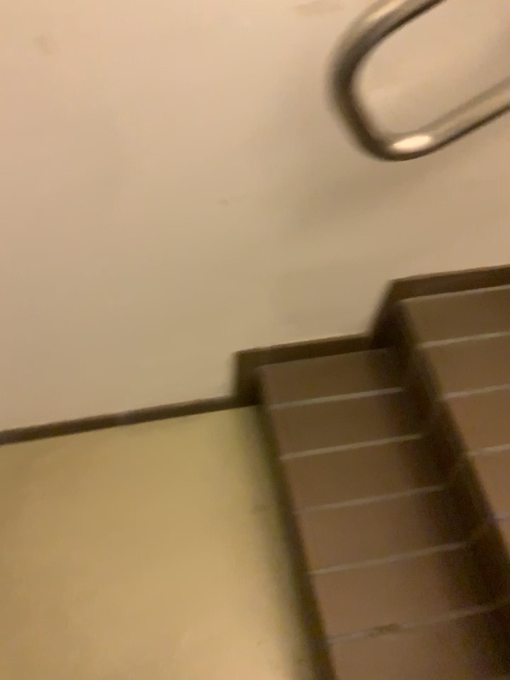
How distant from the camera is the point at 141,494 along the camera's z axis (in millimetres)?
1228

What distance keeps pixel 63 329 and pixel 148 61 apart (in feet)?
1.67

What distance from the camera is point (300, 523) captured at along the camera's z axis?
104 centimetres

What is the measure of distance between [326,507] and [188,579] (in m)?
0.32

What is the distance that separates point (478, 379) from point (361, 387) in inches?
10.4

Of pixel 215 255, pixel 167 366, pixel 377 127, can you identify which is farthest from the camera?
pixel 167 366

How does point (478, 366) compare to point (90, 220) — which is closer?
point (90, 220)

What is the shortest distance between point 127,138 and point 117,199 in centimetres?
10

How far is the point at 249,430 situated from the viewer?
1.33m

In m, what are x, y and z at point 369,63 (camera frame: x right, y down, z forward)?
(0.14, -0.33, 0.69)

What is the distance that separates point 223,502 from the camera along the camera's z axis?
1.23 meters

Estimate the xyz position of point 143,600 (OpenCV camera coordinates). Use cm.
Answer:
(-21, 52, 111)

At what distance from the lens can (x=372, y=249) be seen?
38.5 inches

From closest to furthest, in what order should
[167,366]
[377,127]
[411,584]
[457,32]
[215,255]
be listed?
[457,32] < [377,127] < [215,255] < [411,584] < [167,366]

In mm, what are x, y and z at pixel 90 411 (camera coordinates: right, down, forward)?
(-354, 170, 1234)

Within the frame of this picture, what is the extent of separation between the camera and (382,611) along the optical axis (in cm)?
96

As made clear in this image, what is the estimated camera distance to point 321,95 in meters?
0.69

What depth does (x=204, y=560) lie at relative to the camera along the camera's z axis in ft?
3.80

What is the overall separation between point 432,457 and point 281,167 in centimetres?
62

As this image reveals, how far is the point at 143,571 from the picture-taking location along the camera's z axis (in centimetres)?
114

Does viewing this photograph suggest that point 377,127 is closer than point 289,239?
Yes

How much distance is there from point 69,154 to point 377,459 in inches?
30.5
